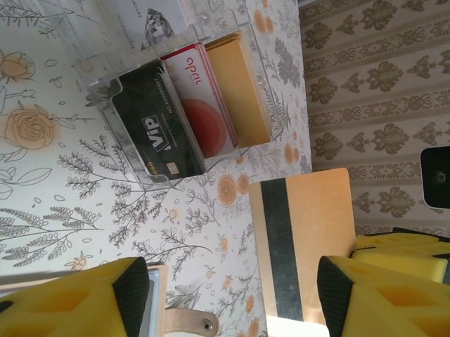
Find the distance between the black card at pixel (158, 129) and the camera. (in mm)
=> 219
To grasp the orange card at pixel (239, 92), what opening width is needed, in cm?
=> 2.9
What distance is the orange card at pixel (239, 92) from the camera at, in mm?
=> 222
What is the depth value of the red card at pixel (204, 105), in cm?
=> 21.5
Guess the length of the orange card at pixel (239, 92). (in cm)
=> 8.9
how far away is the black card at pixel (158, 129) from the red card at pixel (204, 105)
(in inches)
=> 1.6
